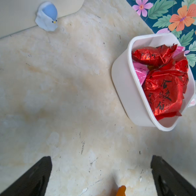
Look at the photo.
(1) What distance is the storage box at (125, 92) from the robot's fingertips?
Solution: About 12.8 centimeters straight-line.
